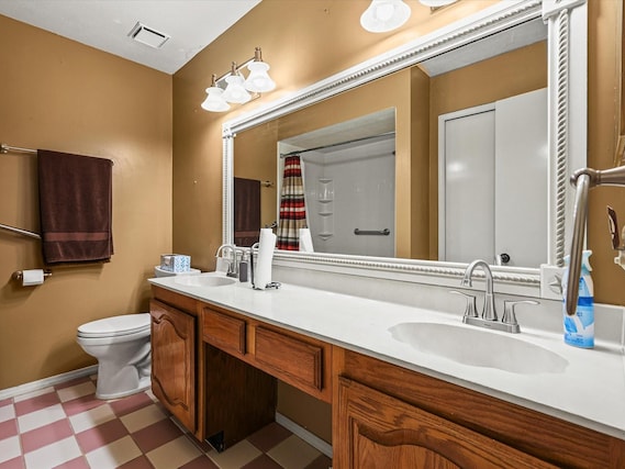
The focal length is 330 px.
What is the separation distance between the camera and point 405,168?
4.42 ft

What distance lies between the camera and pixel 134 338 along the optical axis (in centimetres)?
204

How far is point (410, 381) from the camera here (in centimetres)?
77

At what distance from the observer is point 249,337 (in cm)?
121

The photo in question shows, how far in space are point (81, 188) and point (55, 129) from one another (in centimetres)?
43

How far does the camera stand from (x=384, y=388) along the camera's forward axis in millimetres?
819

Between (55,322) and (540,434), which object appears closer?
(540,434)

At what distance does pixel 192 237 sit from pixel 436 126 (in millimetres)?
1987

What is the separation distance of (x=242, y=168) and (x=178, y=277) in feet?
2.66

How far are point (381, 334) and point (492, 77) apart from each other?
94 centimetres

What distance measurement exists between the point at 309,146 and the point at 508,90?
0.90m

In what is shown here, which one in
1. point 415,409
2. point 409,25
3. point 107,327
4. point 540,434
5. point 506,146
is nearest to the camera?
point 540,434

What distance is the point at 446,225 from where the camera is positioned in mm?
1246

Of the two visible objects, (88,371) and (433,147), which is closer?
(433,147)

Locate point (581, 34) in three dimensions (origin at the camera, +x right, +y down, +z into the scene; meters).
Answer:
(0.77, -0.57, 0.98)

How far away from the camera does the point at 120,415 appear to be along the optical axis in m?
1.85

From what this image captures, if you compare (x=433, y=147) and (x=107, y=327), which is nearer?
(x=433, y=147)

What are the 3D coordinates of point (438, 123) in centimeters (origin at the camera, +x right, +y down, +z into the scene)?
(47, -42, 126)

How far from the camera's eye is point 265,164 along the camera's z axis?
6.59ft

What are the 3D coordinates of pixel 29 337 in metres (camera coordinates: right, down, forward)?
(-1.88, 0.69, 2.10)

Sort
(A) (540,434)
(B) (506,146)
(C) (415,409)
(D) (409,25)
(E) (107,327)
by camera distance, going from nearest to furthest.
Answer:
1. (A) (540,434)
2. (C) (415,409)
3. (B) (506,146)
4. (D) (409,25)
5. (E) (107,327)

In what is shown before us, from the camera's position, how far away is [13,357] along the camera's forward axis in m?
2.05

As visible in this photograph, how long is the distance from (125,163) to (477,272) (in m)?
2.55
